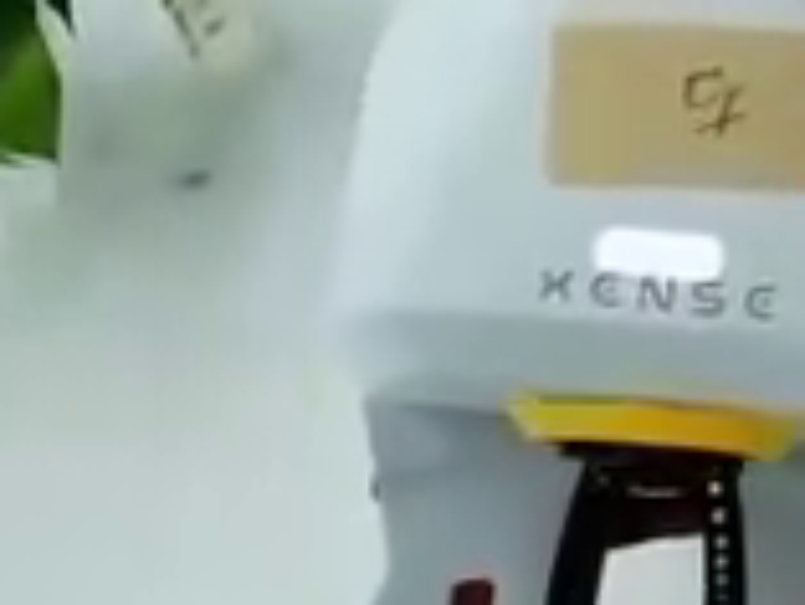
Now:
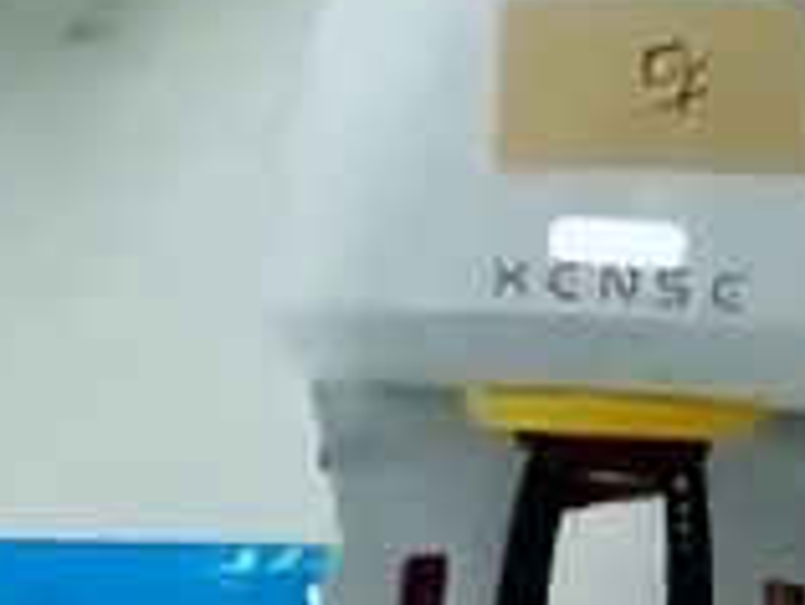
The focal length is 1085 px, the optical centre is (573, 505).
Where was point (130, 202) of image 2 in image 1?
[309, 371]
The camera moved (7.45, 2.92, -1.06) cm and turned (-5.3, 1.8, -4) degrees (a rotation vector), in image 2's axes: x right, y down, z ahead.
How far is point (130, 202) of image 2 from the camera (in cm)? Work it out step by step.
Match in image 1: (309, 371)
Lens distortion: too large to triangulate
Depth ≈ 41.5 cm
